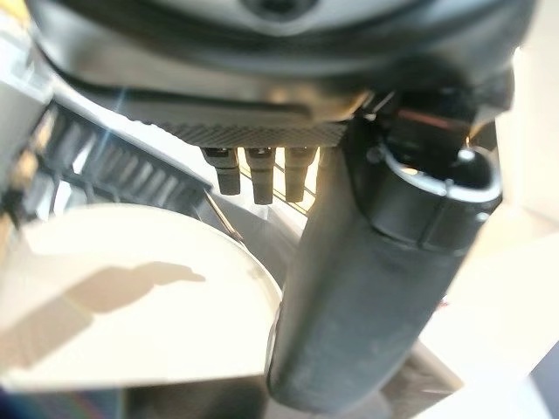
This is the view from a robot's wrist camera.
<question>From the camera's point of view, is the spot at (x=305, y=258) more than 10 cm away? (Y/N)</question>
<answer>N.</answer>
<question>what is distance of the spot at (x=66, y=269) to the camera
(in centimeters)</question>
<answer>18.0 cm.</answer>
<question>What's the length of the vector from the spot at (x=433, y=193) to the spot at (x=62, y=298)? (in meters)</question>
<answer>0.214 m.</answer>
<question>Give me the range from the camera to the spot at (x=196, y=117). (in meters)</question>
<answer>0.064 m.</answer>
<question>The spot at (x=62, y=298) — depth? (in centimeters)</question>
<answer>16.7 cm.</answer>
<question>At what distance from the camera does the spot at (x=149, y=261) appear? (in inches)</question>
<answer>8.6 in.</answer>
